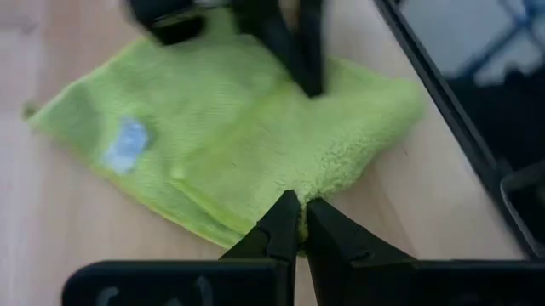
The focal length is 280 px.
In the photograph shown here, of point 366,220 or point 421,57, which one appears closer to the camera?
point 366,220

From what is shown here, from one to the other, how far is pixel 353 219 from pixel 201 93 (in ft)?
0.381

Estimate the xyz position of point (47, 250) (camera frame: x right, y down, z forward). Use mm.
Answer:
(-109, 45, 131)

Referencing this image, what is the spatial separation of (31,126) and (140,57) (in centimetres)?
7.2

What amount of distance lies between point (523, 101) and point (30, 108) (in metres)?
0.334

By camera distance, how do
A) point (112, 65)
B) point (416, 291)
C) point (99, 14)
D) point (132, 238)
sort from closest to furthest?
point (416, 291) < point (132, 238) < point (112, 65) < point (99, 14)

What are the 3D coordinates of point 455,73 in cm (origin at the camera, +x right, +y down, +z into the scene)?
(13.8, -6.3, 20.9)

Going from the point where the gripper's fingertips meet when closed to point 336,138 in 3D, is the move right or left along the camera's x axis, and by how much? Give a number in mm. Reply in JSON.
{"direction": "right", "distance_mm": 23}

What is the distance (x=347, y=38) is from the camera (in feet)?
0.704

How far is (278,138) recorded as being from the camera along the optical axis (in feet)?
0.520

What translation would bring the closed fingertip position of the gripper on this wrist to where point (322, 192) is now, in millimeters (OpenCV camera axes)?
(13, -1, 23)

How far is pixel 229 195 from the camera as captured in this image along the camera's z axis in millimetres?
144

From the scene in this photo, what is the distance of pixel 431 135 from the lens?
182mm

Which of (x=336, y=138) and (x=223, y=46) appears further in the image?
(x=223, y=46)

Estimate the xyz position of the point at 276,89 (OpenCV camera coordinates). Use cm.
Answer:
(0.1, -4.2, 17.6)

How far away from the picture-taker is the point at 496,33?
237 millimetres

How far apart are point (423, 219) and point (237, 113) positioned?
12.5 centimetres

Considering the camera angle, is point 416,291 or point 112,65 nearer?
point 416,291

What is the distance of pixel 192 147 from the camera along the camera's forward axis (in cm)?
15.4

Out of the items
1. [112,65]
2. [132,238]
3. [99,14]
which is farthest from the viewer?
[99,14]

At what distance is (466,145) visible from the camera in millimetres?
182

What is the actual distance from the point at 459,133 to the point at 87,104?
0.236m

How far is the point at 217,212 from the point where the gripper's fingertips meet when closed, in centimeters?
4.9

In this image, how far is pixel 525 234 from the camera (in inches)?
6.29

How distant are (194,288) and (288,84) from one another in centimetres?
15.8

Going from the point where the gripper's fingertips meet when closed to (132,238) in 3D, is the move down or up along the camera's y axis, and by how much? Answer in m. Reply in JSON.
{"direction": "down", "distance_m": 0.022}

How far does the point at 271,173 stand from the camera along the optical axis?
0.147 meters
